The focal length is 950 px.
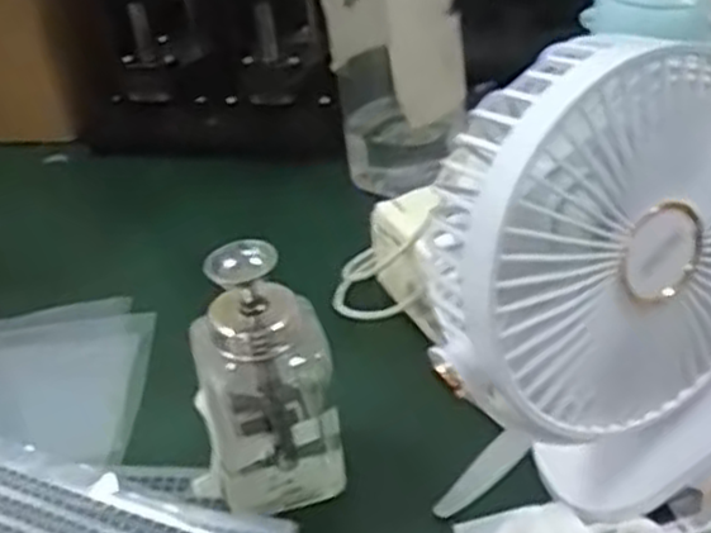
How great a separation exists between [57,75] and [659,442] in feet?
2.01

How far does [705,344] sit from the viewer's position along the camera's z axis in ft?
1.23

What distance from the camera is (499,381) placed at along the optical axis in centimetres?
33.3

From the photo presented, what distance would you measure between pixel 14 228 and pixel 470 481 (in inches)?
18.49

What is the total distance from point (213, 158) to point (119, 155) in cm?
8.0

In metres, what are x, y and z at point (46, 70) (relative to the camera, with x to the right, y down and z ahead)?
(-0.260, -0.166, 0.806)

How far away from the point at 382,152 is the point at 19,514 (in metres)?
0.34

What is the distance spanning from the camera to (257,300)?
394 mm

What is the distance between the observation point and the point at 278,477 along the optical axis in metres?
0.42

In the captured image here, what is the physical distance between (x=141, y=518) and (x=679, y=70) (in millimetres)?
289

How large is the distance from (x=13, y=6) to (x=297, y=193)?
0.869 feet

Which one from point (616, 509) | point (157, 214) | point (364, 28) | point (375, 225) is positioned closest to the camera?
point (616, 509)

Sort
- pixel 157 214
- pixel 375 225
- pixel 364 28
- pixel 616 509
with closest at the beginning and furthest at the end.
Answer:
pixel 616 509 → pixel 375 225 → pixel 364 28 → pixel 157 214

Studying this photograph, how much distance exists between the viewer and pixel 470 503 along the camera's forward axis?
0.42 meters

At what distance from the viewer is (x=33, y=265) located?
75.2 centimetres

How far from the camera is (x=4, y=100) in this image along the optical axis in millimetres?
830

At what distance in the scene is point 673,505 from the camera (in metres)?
0.39

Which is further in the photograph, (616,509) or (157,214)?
(157,214)

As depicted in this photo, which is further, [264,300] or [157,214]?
[157,214]

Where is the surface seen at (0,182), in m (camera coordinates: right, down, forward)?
(-0.278, -0.066, 0.756)

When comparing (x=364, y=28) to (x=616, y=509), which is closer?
(x=616, y=509)

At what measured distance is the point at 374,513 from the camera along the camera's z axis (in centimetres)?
41.8

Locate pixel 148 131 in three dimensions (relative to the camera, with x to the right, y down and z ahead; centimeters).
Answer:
(-16.2, -10.7, 75.0)
